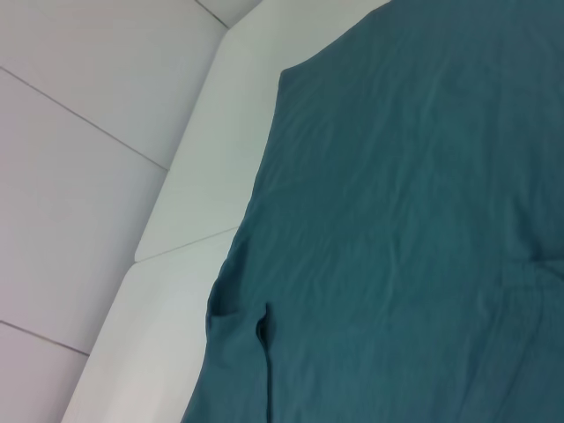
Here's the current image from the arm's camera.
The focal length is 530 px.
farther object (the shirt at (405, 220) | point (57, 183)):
Point (57, 183)
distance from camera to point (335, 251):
519 millimeters
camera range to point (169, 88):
1107 millimeters
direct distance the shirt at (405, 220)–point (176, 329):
371 millimeters
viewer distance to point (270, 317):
547 millimeters
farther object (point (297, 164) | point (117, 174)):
Point (117, 174)
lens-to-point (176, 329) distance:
700 millimeters
